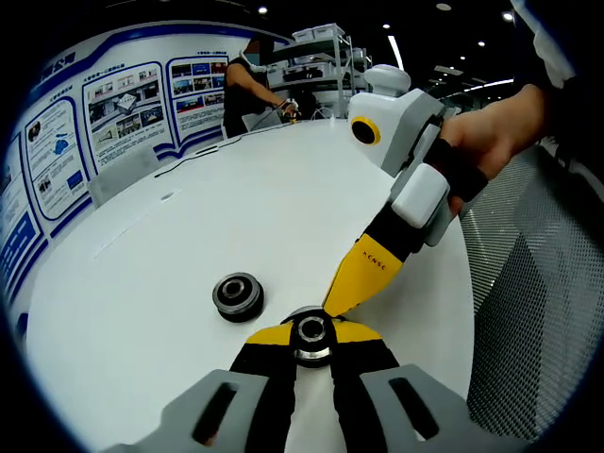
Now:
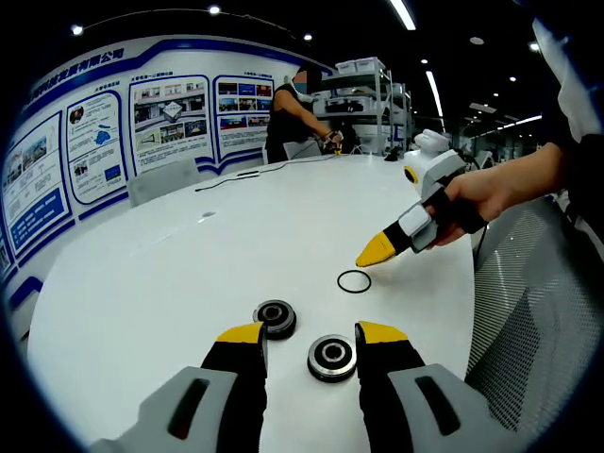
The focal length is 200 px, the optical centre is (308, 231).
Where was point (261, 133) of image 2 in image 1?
[219, 110]
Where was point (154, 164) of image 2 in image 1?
[114, 161]
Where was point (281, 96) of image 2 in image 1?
[234, 71]
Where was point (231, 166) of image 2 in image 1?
[192, 148]
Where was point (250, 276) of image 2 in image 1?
[211, 252]
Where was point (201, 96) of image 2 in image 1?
[155, 83]
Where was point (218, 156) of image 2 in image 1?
[177, 140]
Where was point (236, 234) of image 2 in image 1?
[195, 211]
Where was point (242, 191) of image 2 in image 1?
[200, 168]
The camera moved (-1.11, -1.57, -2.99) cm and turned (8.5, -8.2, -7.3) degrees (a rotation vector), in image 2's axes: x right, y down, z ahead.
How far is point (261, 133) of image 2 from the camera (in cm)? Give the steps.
In image 1: (219, 110)
Lens distortion: too large to triangulate
Estimated depth ≈ 241.4 cm
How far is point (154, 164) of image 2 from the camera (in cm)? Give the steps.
In image 1: (114, 161)
Lens distortion: too large to triangulate
Estimated depth ≈ 148.7 cm
